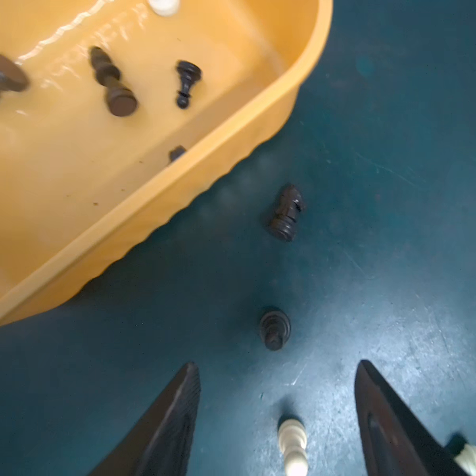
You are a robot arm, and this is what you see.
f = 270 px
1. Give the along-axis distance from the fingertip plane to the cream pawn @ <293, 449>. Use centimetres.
I'd say 1.1cm.
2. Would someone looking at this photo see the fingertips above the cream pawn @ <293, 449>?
Yep.
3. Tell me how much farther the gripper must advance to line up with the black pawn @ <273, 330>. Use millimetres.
I'd say 46mm.
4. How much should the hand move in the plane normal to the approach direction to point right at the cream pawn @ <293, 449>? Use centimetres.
To line the gripper up with the cream pawn @ <293, 449> in its own frame, it should move 0.9cm to the right and 6.3cm down.
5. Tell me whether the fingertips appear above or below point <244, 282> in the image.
In the image, the fingertips are below point <244, 282>.
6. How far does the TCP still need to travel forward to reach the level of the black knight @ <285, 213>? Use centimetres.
Something like 7.8cm.
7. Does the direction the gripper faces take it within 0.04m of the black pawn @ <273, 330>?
yep
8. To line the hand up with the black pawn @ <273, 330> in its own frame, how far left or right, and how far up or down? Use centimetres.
Aligning the claw with the black pawn @ <273, 330> in the gripper's frame takes 0.1cm to the left and 2.3cm down.
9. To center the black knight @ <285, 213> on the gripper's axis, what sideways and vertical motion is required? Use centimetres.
The gripper should go 0.6cm to the right and 2.8cm up.
